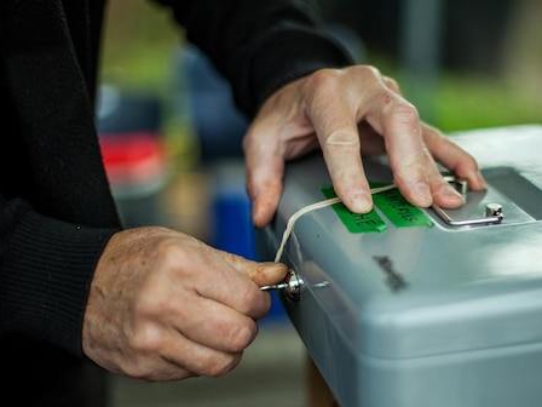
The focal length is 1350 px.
Operator: How broad is the green label sticker at (355,218)? Answer in millimeters. Number only.
Robot: 19
Operator: Could you tell me how far apart the green label sticker at (355,218) and the white string tag at (312,208) really are? Answer in millimeters. Number only.
Robot: 35
Operator: Tell me how far into the scene the green label sticker at (355,218) sits, measured from the camera. Answer in millimeters. Number only.
Robot: 814
Operator: Need depth of the white string tag from the camera. Answer in millimeters. Number only.
Robot: 836
